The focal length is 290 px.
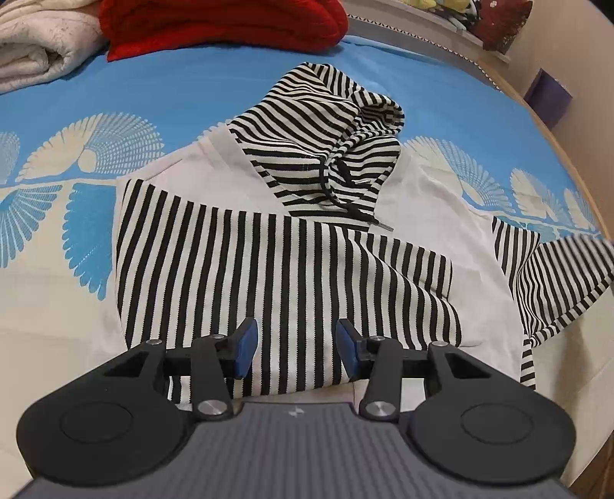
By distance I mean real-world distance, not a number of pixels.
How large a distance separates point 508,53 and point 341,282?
56.88 inches

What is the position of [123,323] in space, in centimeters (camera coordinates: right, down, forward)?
(-16.3, 6.0, 21.4)

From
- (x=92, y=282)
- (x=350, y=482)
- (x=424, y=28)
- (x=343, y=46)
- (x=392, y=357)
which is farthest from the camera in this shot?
(x=424, y=28)

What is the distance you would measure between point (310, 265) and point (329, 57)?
55.9 centimetres

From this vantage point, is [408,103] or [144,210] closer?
[144,210]

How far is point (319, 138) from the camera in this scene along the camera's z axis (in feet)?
1.229

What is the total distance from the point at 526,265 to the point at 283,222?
1.202ft

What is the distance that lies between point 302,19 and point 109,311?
64.0cm

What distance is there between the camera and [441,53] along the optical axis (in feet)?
2.600

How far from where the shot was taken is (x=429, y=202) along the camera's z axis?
36.9 centimetres

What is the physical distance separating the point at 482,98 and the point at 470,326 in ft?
2.602

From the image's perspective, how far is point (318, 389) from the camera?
9.12 inches

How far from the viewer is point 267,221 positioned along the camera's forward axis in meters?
0.288

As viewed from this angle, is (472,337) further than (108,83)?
No

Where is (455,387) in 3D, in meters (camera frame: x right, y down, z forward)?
(0.041, 0.035, 0.063)

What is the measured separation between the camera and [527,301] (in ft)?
1.033

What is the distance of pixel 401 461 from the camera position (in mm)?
43

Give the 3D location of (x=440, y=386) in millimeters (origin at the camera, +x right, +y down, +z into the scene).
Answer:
(37, 35, 65)

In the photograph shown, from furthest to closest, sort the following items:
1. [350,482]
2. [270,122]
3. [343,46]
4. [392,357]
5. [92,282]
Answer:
[343,46], [270,122], [92,282], [392,357], [350,482]

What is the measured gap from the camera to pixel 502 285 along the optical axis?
31.8 cm

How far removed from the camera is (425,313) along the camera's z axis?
0.895 ft

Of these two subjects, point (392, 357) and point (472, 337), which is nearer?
point (392, 357)

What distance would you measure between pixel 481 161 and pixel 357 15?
788 mm
